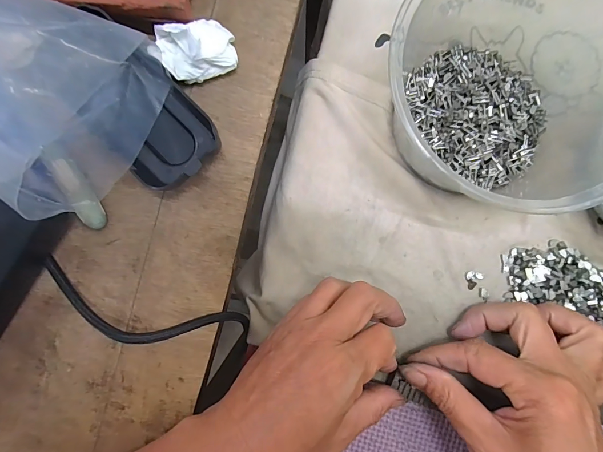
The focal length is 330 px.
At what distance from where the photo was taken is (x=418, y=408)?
22.8cm

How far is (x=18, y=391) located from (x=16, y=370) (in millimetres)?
14

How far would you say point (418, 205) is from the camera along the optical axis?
228mm

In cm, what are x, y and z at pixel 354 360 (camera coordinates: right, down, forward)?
(2.7, 6.9, 17.0)

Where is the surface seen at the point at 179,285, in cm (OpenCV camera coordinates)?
(-7.5, 3.6, 20.5)

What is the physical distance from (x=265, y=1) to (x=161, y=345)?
223 mm

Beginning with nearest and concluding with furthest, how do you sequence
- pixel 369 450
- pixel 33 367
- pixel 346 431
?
pixel 346 431 → pixel 33 367 → pixel 369 450

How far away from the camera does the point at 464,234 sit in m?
0.23

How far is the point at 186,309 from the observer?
205mm

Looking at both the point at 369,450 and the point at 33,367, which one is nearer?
the point at 33,367

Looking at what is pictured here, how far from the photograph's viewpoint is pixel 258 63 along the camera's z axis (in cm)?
20.7

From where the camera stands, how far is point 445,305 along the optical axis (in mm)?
229

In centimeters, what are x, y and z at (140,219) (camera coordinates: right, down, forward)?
(-9.9, -0.4, 20.5)

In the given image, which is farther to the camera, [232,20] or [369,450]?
[369,450]

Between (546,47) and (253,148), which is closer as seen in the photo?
(253,148)

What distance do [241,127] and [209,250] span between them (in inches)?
3.10

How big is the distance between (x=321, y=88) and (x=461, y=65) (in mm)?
95

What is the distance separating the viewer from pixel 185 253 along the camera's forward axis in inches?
8.08

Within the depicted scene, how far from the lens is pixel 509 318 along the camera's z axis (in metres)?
0.20

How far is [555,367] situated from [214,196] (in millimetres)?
219

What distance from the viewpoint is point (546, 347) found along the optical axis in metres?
0.19

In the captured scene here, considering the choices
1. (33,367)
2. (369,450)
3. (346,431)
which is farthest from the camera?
(369,450)
